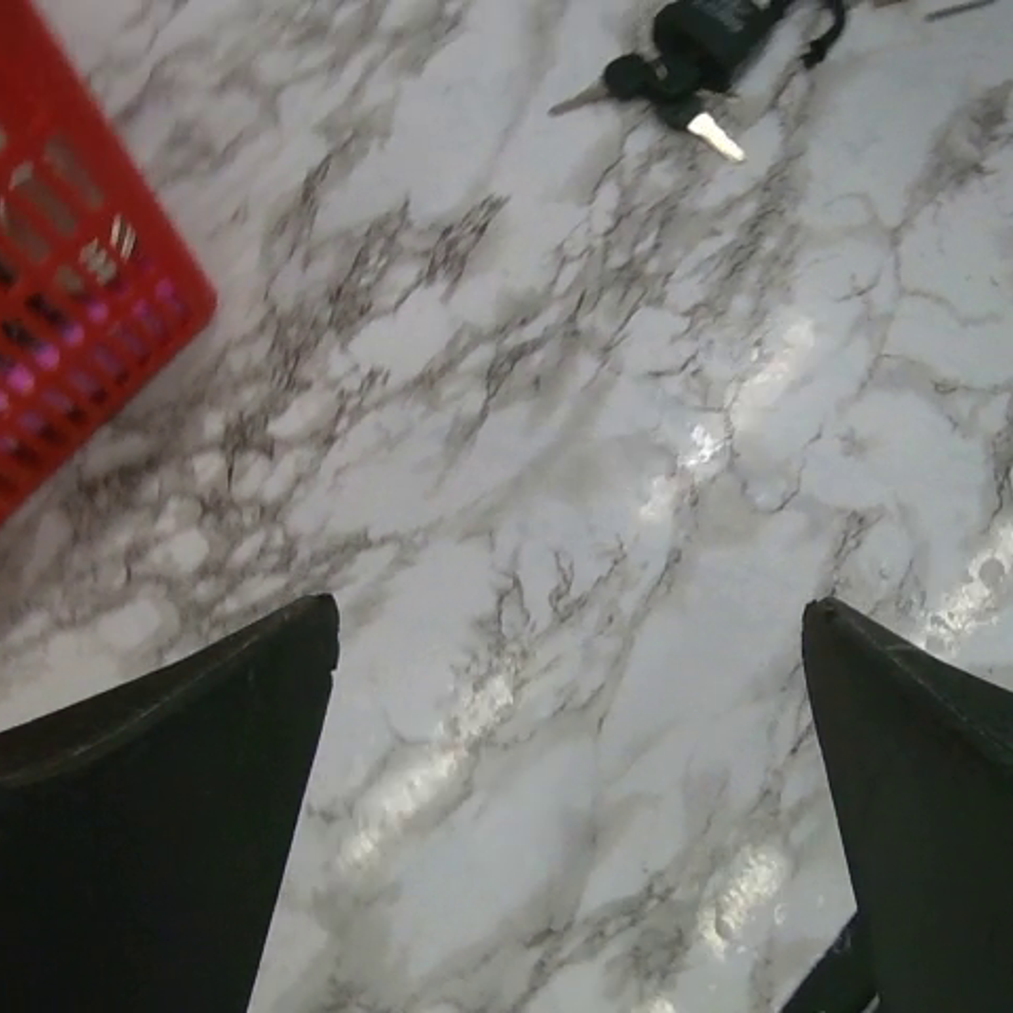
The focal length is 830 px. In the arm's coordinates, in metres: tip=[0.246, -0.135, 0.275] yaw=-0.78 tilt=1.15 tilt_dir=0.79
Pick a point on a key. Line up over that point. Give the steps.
Key: pixel (684, 115)
Spot straight below the gripper: (594, 704)
Offset right in the image ~ 0.052 m
Offset up in the image ~ 0.327 m
Image right, in the arm's axes = (cos(yaw), sin(yaw)) = (cos(-0.78), sin(-0.78)) = (0.711, -0.703)
Image up, in the arm's axes = (-sin(yaw), cos(yaw)) = (0.703, 0.711)
Move = offset right * image right + offset up * image up = 0.052 * (0.711, -0.703) + 0.327 * (0.703, 0.711) = (0.267, 0.196) m
Goal = tip + move = (0.246, -0.135) + (0.267, 0.196) = (0.513, 0.061) m
Length of the move = sqrt(0.267**2 + 0.196**2) = 0.331 m
Lined up already (within 0.02 m)? 0.331 >= 0.02, so no
